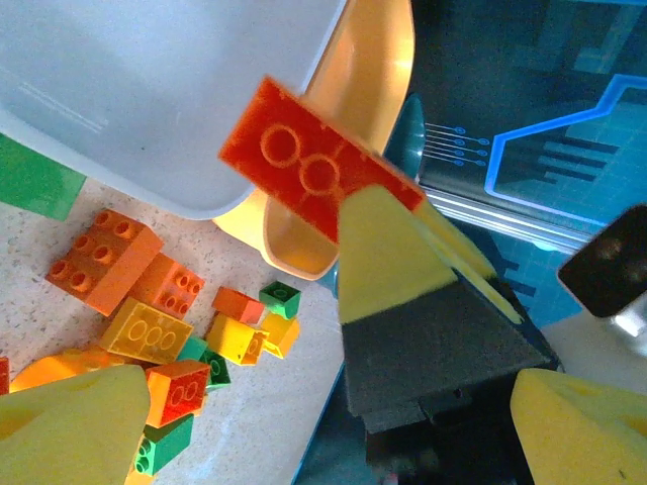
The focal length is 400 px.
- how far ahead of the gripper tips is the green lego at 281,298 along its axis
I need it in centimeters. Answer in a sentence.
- Ignoring sideways offset, the green lego at 281,298 is ahead of the fingertips along the gripper's axis by 26.2 cm.
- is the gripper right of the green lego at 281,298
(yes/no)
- yes
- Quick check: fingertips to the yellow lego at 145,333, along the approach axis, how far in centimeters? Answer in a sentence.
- In the pointing direction, the distance still to close between the jaws and the yellow lego at 145,333 is 12.3 cm.
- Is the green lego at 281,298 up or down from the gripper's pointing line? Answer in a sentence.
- To aim directly at the green lego at 281,298, the end effector must shift, in its own frame, down.
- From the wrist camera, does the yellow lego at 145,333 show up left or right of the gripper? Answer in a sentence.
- Horizontally, the yellow lego at 145,333 is offset from the gripper to the left.
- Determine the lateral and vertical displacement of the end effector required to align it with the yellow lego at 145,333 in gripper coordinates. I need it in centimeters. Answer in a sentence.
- To center the yellow lego at 145,333 on the tool axis, the gripper moves 11.5 cm left and 9.0 cm down.
